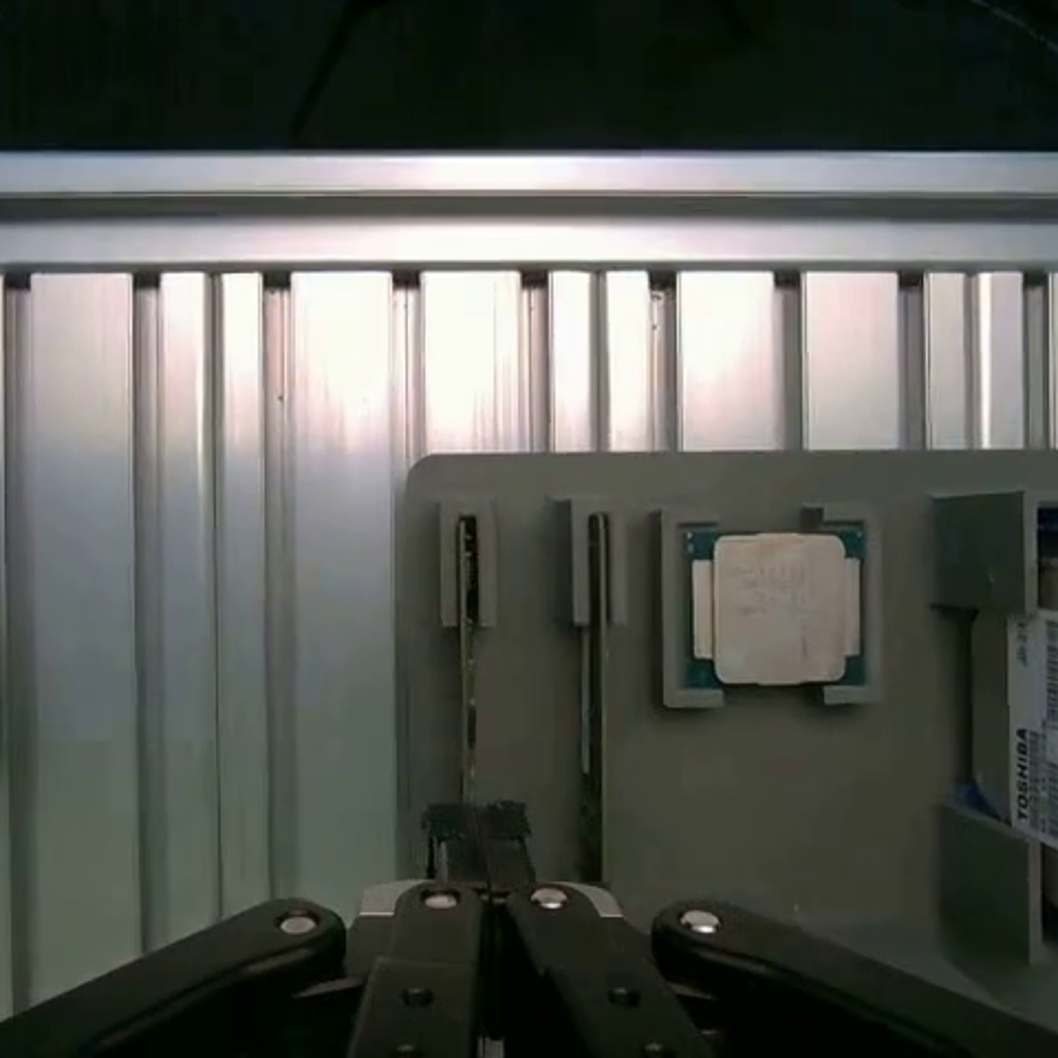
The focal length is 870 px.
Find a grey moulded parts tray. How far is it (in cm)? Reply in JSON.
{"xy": [790, 803], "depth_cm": 26.2}
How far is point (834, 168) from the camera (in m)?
0.272
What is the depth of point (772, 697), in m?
0.261
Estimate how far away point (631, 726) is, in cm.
26.1
